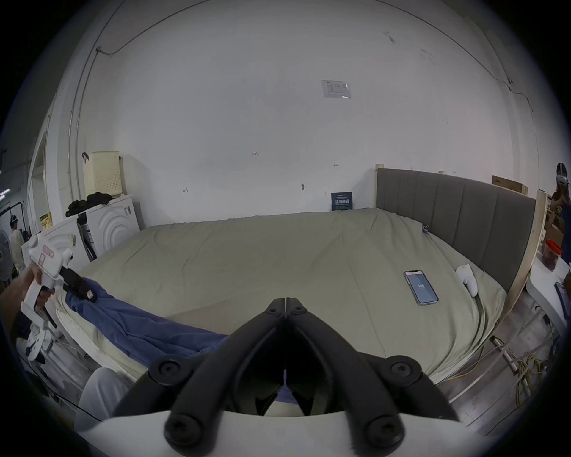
Looking through the camera, pixel (238,178) is about 1.24 m away.
Between pixel (342,170) and pixel (338,316), the one that comes first in depth is pixel (338,316).
Pixel (151,263) appears at a camera distance of 0.61 m.
The distance separating pixel (303,180) and pixel (418,158) is roughly 1.11 m.
